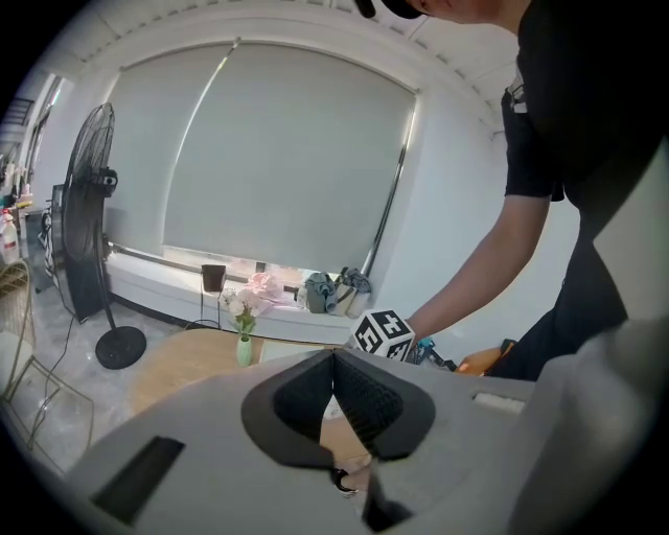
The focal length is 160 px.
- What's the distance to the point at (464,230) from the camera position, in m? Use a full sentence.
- The camera is separated from the point at (464,230) by 1.275 m.
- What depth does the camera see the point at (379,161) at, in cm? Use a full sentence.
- In this image, the depth of the point at (379,161) is roughly 116.8 cm.
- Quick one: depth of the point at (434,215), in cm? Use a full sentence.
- The distance between the lens and the point at (434,215) is 114.9 cm.
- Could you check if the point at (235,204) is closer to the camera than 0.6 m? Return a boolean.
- False
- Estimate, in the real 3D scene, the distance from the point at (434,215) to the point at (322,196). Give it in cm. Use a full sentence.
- The distance from the point at (434,215) to the point at (322,196) is 93.1 cm.
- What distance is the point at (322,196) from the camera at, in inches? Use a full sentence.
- The range from the camera to the point at (322,196) is 45.9 in.
